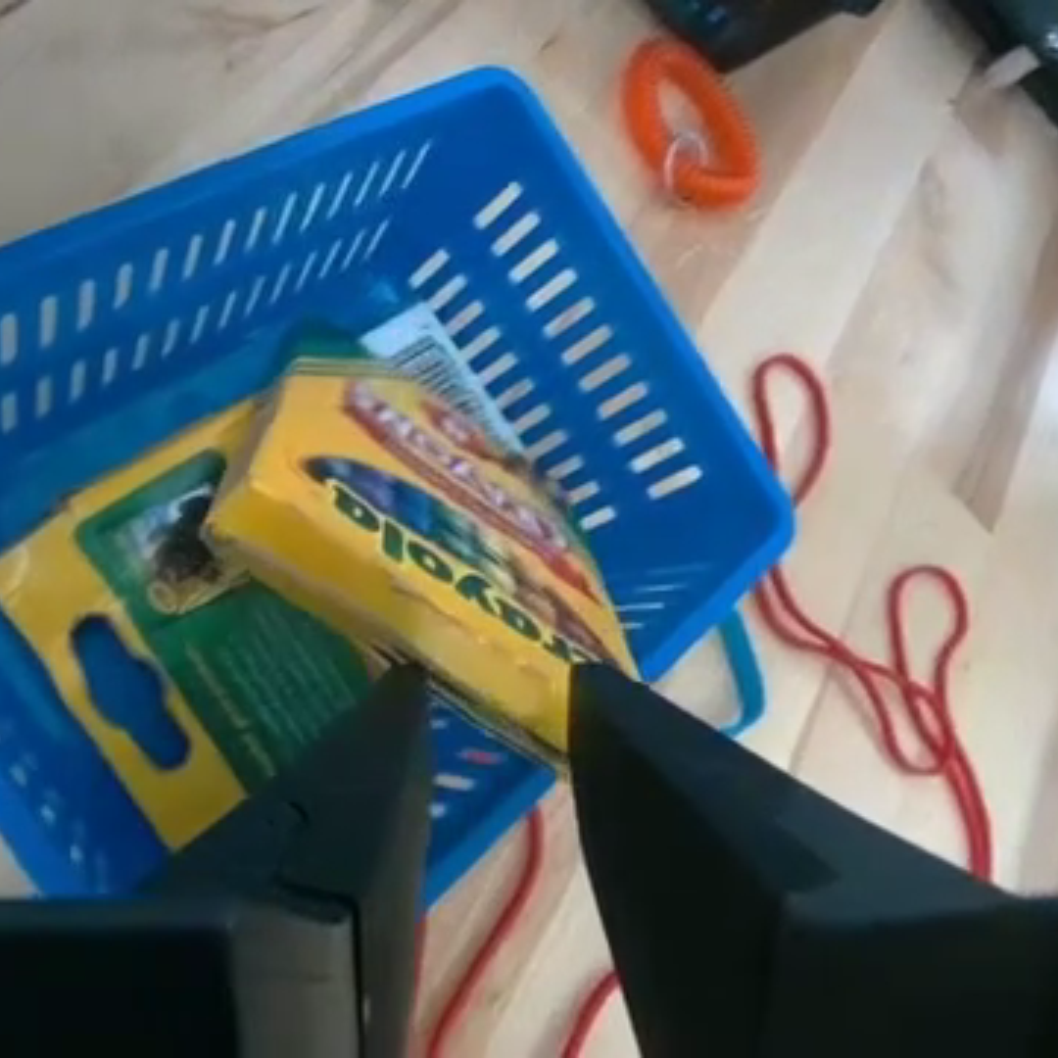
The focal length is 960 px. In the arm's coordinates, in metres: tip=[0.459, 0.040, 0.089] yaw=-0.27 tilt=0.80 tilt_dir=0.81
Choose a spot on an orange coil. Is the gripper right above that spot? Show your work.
Orange coil: pixel (712, 180)
Where the gripper would land: (481, 711)
Gap right in the image ≈ 0.127 m
Gap up in the image ≈ 0.182 m
Image right, in the arm's axes = (cos(yaw), sin(yaw)) = (cos(-0.27), sin(-0.27)) = (0.964, -0.267)
Image up, in the arm's axes = (-sin(yaw), cos(yaw)) = (0.267, 0.964)
Move = gap right · image right + gap up · image up = 0.127 · (0.964, -0.267) + 0.182 · (0.267, 0.964) = (0.171, 0.142) m
Target = tip + move = (0.459, 0.040) + (0.171, 0.142) = (0.630, 0.182) m
Distance to move = √(0.171² + 0.142²) = 0.222 m
Lined up (within 0.02 m)? 0.222 ≥ 0.02, so no
